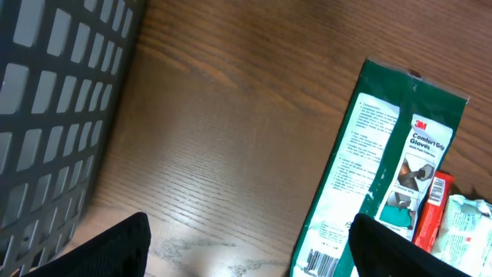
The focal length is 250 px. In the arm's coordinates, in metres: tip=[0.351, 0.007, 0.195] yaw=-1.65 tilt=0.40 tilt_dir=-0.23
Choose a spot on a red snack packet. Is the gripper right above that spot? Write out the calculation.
Red snack packet: pixel (433, 211)
Going straight down, the gripper lands at: (236, 155)
Error right in the picture ≈ 0.240 m
Error up in the picture ≈ -0.066 m
Picture right, in the arm's axes = (cos(yaw), sin(yaw)) = (cos(-1.65), sin(-1.65)) = (-0.079, -0.997)
Picture up, in the arm's axes = (-sin(yaw), cos(yaw)) = (0.997, -0.079)
Move = error right · picture right + error up · picture up = 0.240 · (-0.079, -0.997) + (-0.066) · (0.997, -0.079) = (-0.085, -0.234) m
Goal = tip + move = (0.351, 0.007) + (-0.085, -0.234) = (0.266, -0.227) m
Distance to move = √((-0.085)² + (-0.234)²) = 0.249 m
Lined up (within 0.02 m)? 0.249 ≥ 0.02, so no
